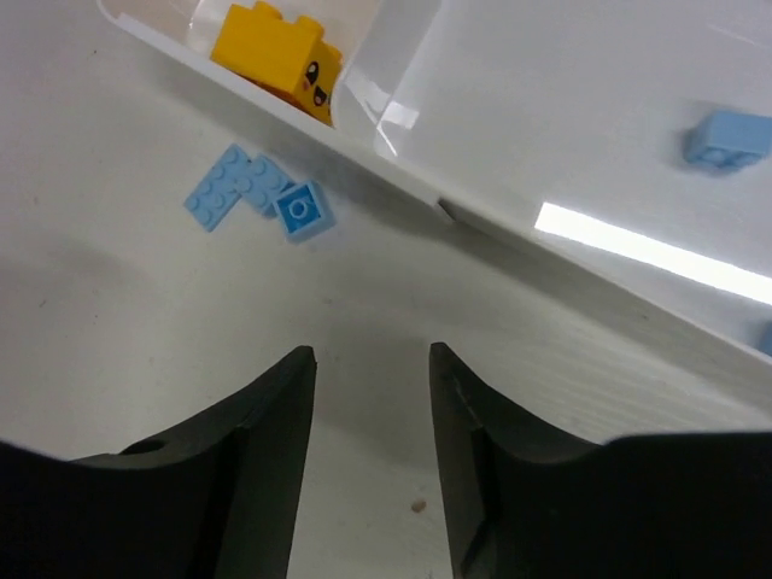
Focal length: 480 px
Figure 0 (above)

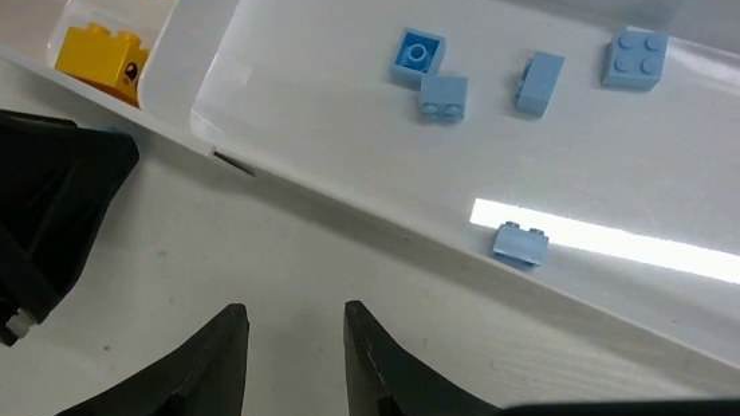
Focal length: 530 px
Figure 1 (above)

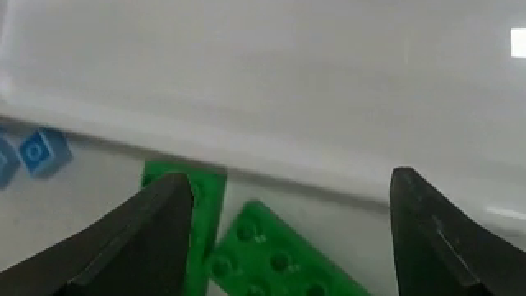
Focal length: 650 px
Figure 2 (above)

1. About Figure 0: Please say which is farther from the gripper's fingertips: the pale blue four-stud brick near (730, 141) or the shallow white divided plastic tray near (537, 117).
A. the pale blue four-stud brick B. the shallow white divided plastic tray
A
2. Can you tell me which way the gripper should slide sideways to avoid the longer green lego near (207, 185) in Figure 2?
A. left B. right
B
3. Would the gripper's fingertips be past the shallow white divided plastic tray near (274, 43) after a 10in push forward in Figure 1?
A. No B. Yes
B
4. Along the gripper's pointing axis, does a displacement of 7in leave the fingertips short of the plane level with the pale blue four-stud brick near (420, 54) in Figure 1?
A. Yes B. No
B
